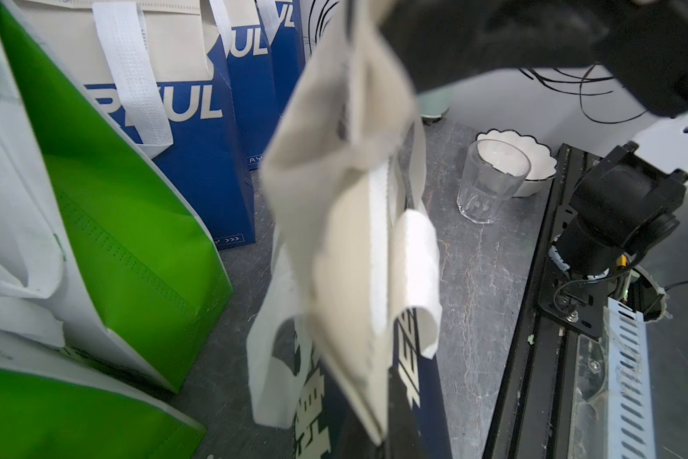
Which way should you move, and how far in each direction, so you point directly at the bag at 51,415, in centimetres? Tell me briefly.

Just 15.0 cm to the left and 4.9 cm down.

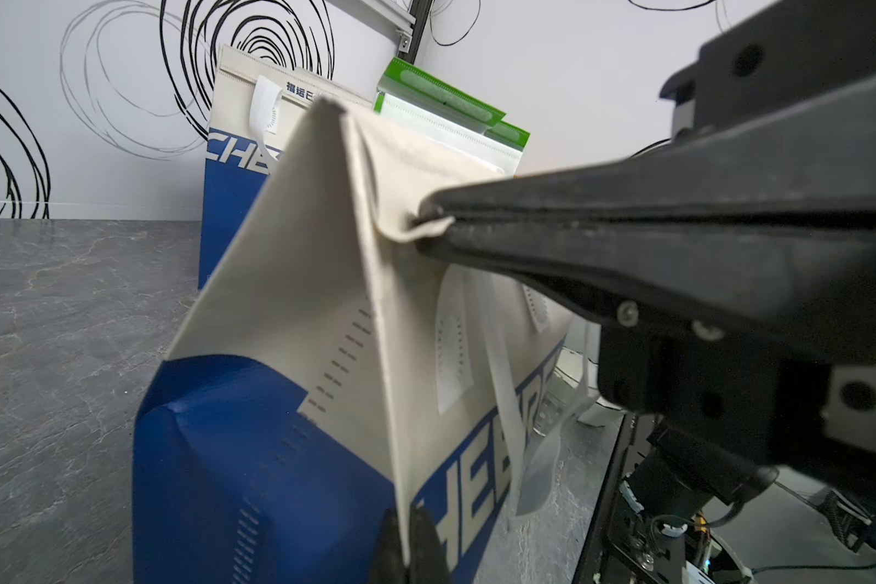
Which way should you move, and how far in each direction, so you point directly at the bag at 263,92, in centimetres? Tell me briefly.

Just 15.2 cm to the left and 10.9 cm up.

